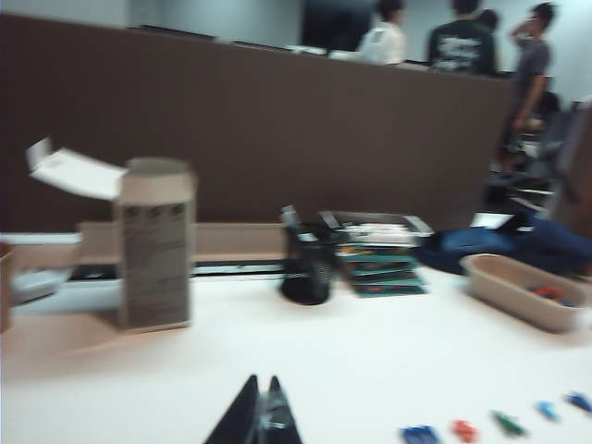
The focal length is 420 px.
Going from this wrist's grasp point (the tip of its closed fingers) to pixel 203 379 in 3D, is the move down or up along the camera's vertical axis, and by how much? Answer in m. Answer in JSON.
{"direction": "down", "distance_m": 0.128}

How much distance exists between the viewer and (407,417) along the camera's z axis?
1.402ft

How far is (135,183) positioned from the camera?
449mm

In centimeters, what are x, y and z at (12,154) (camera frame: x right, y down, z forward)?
(-43.8, -10.3, 63.3)

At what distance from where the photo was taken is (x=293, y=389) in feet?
1.467

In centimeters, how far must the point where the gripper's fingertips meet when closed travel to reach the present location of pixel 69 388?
40.8

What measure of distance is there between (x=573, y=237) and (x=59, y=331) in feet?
2.722

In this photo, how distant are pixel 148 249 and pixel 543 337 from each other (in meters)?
0.550

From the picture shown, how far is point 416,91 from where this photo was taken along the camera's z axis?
30.38 inches

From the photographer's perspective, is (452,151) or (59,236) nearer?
(59,236)

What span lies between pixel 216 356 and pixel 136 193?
0.204 m

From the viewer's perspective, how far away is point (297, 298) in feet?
2.026

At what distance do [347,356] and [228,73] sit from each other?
0.465 m

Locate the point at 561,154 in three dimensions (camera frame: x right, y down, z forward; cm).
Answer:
(53.9, -14.3, 88.5)

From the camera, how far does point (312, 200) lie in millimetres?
799

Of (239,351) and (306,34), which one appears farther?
(306,34)

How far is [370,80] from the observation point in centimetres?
73.9

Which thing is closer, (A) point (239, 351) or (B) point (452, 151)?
(A) point (239, 351)

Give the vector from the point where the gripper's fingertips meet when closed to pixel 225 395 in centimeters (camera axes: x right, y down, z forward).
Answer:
(-7.1, 13.7, 33.4)

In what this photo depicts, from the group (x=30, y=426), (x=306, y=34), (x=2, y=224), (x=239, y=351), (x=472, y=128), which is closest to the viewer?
(x=30, y=426)

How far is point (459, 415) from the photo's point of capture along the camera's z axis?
0.438 meters

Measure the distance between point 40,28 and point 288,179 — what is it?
0.430m

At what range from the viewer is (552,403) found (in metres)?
0.472

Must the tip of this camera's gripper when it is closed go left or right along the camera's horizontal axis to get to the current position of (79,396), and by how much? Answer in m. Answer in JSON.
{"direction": "left", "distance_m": 0.207}

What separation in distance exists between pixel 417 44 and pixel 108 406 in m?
3.699

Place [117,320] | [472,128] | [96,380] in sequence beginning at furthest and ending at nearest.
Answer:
[472,128], [117,320], [96,380]

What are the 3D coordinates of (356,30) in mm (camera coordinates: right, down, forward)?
(491, -1803, 3938)
